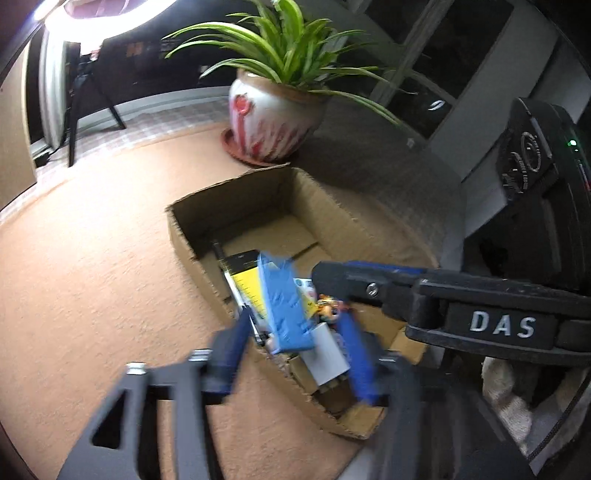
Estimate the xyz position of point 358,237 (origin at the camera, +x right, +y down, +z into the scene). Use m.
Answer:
(0.073, -0.016, 0.260)

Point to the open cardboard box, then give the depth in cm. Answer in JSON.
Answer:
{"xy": [236, 211], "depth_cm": 26.0}

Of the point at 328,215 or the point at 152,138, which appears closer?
the point at 328,215

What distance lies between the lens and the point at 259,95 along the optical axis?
25.0 cm

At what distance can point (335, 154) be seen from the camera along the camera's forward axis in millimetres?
495

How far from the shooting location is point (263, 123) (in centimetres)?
28.3

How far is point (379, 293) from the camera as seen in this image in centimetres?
9.4

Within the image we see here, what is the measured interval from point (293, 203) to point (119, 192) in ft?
0.816

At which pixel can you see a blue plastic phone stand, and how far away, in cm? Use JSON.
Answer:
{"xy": [288, 307], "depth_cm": 16.9}

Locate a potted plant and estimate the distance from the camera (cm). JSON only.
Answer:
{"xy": [273, 118], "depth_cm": 27.4}

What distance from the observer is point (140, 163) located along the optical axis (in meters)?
0.277

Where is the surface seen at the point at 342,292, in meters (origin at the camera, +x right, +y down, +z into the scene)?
(0.023, 0.020, 0.110)

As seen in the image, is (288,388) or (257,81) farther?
(257,81)

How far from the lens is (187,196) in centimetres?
19.1

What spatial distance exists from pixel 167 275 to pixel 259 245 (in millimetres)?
111

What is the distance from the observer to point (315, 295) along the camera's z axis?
8.61 inches

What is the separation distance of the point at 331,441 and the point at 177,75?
750 mm

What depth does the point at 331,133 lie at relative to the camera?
0.573 metres

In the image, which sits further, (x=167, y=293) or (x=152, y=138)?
(x=152, y=138)

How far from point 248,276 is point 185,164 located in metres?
0.229
